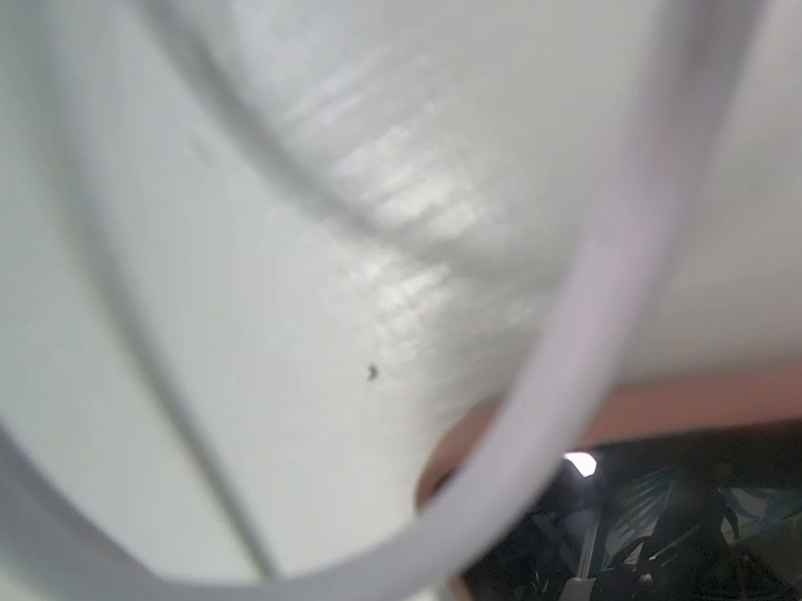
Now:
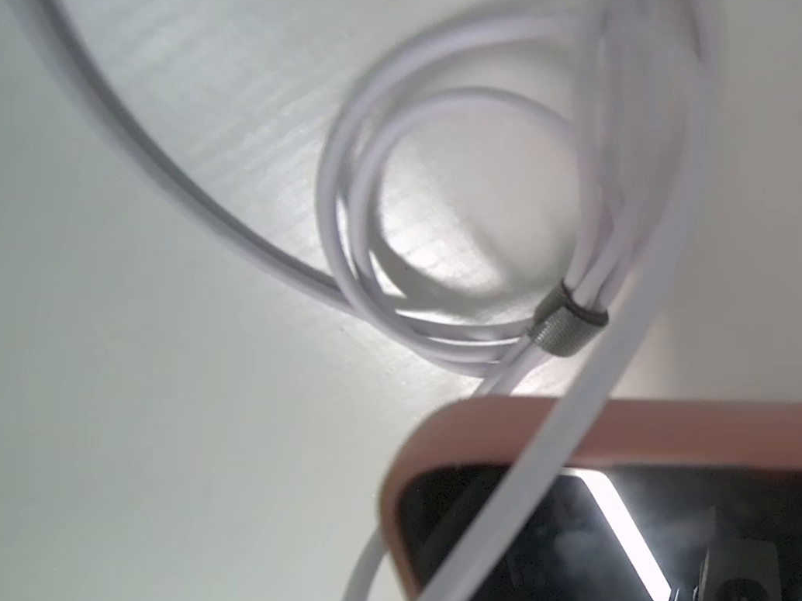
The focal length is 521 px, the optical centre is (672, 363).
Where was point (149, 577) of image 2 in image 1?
out of view
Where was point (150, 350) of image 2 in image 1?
out of view
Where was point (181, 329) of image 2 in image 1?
out of view
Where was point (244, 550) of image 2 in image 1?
out of view
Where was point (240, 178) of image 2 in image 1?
out of view
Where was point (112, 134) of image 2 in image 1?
out of view
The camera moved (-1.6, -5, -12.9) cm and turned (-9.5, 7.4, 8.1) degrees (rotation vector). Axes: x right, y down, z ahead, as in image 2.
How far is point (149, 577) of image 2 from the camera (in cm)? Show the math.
Match in image 1: out of view, so can't triangulate
Depth ≈ 18.6 cm
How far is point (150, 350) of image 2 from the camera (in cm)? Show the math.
Match in image 1: out of view, so can't triangulate
Depth ≈ 13.5 cm
